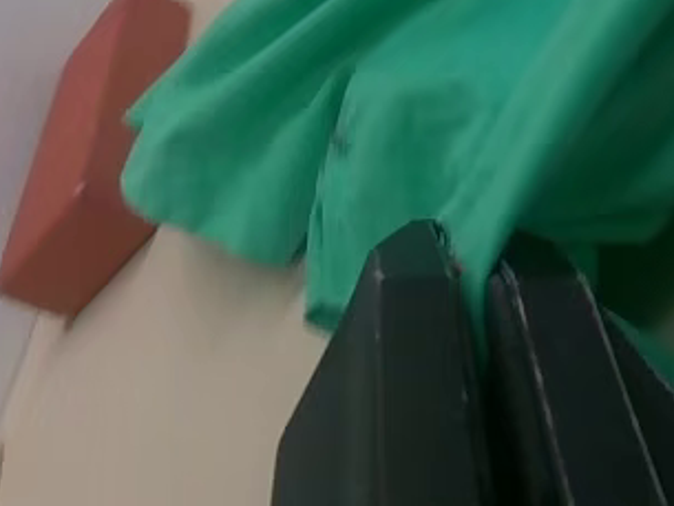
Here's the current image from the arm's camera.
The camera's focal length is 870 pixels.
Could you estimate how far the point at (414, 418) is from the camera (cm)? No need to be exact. 6 cm.
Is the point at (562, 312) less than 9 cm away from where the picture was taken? Yes.
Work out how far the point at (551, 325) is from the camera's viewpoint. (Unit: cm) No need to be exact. 7 cm.
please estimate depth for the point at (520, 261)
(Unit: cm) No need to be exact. 8 cm.
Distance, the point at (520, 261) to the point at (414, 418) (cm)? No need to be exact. 2 cm.
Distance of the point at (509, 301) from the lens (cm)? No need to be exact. 7 cm.
